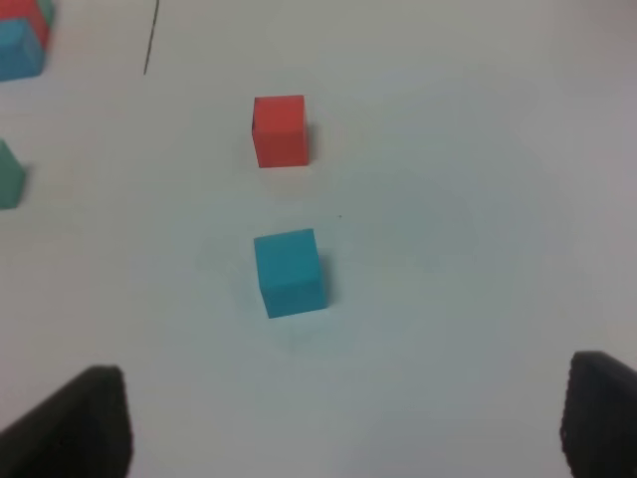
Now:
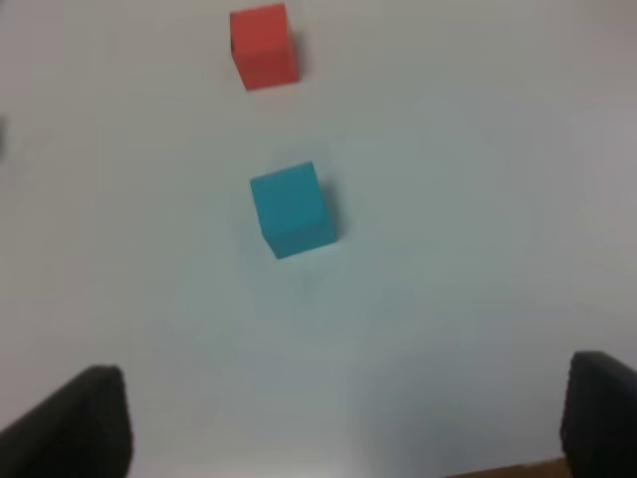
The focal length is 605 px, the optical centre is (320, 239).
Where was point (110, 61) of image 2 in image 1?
[140, 131]
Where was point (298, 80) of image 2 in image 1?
[309, 163]
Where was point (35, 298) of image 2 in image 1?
[30, 331]
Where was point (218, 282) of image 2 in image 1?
[210, 333]
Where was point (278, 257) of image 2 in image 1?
[271, 316]
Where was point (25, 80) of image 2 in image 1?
[58, 138]
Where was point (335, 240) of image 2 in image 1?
[327, 306]
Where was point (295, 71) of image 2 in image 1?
[306, 155]
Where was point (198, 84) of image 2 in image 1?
[217, 157]
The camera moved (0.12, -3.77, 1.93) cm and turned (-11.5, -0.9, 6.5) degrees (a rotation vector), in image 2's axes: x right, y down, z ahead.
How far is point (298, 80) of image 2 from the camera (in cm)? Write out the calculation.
Same point in image 1: (309, 163)
Lens distortion: small
With the camera's turn undone = (309, 163) rotated by (11.5, 0.9, -6.5) degrees = (302, 36)
Parallax in y = 36 − 80 = -44 px
Pixels from centre = 36 − 239 = -203 px
Depth = (focal length × move down − pixels from centre × move ahead) ÷ parallax = (605 × (-3.77) − (-203) × 1.93) ÷ (-44) = (-2280.85 − (-391.79)) ÷ (-44) = -1889.06 ÷ (-44) = 42.9 cm
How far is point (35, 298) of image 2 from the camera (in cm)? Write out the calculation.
Same point in image 1: (30, 331)
Lens distortion: small
With the camera's turn undone = (30, 331) rotated by (11.5, 0.9, -6.5) degrees = (51, 240)
Parallax in y = 240 − 298 = -58 px
Pixels from centre = 240 − 239 = 1 px
Depth = (focal length × move down − pixels from centre × move ahead) ÷ parallax = (605 × (-3.77) − 1 × 1.93) ÷ (-58) = (-2280.85 − 1.93) ÷ (-58) = -2282.78 ÷ (-58) = 39.4 cm
